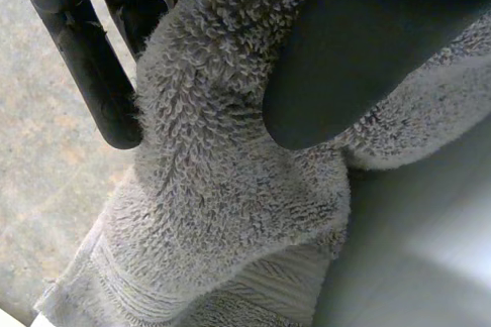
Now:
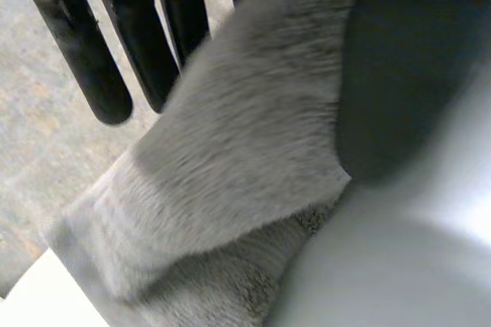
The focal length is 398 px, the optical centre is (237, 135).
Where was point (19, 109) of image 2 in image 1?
[46, 139]
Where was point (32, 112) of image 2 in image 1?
[59, 141]
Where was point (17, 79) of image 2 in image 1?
[45, 109]
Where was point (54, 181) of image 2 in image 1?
[78, 209]
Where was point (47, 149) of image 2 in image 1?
[73, 178]
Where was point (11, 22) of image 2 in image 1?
[40, 55]
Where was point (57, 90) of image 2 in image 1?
[82, 120]
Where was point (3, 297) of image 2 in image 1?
[27, 326]
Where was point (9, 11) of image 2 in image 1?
[39, 44]
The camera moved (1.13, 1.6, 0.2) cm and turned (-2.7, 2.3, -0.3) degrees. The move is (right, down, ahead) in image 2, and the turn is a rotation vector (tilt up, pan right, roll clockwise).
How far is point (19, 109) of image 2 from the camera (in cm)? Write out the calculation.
Match in image 1: (46, 139)
Lens distortion: small
With the camera's turn undone = (46, 139) rotated by (2.7, -2.3, 0.3) degrees = (26, 119)
Shift in y = 119 - 109 = 10 px
Pixels from centre = 119 - 135 = -16 px
Depth = (focal length * move down - pixels from centre * move ahead) / shift = (398 * 1.6 - (-16) * 0.2) / 10 = (636.8 - (-3.2)) / 10 = 640 / 10 = 64.0 cm
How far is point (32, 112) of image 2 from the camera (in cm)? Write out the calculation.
Match in image 1: (59, 141)
Lens distortion: small
With the camera's turn undone = (59, 141) rotated by (2.7, -2.3, 0.3) degrees = (39, 121)
Shift in y = 121 - 112 = 9 px, too small to triangulate
Depth: about 63.8 cm
